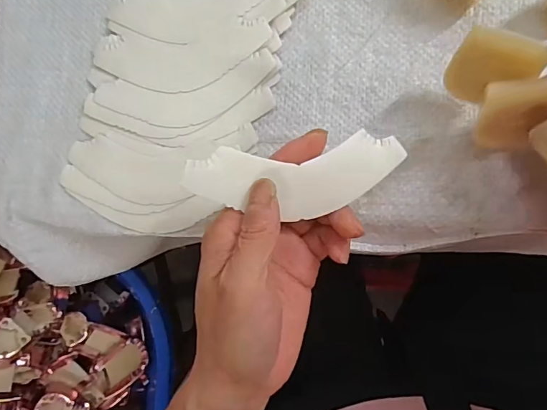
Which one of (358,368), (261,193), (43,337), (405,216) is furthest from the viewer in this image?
(358,368)

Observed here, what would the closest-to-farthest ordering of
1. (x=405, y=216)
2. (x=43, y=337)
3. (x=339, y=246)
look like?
(x=339, y=246)
(x=405, y=216)
(x=43, y=337)

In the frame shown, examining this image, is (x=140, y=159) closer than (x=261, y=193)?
No

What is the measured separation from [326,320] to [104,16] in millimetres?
346

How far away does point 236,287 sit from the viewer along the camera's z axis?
199mm

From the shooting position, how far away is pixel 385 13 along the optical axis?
27.4 centimetres

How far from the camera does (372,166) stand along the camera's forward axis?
0.233 meters

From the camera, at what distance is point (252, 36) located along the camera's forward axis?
26.7 cm

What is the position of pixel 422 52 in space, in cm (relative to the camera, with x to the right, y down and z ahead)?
(9.1, -9.5, 27.3)

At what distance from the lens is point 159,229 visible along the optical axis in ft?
0.915

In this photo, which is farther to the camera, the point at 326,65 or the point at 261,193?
the point at 326,65

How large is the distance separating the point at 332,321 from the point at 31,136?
12.93 inches

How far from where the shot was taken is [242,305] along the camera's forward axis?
0.199 metres

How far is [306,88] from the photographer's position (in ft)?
0.905

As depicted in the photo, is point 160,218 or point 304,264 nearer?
point 304,264

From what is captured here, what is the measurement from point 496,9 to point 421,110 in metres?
0.075

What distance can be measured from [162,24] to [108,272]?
18.2 cm

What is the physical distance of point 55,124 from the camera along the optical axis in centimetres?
28.2

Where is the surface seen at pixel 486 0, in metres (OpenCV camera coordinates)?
(0.129, -0.125, 0.270)

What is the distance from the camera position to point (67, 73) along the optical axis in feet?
0.939

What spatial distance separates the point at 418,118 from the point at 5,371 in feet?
1.272

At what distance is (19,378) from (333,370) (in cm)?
29.8

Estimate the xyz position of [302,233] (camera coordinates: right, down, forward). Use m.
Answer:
(0.016, 0.016, 0.254)
